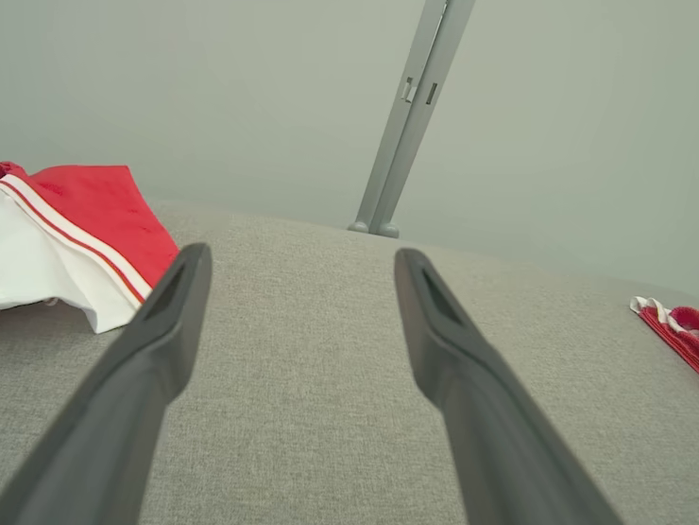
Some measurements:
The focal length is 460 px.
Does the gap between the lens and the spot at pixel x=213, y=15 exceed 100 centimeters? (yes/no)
no

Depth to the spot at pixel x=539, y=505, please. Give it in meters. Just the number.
0.063

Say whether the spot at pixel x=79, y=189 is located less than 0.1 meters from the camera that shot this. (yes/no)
no

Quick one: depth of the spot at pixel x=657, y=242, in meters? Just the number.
0.995

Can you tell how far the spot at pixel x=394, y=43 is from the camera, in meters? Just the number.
0.676

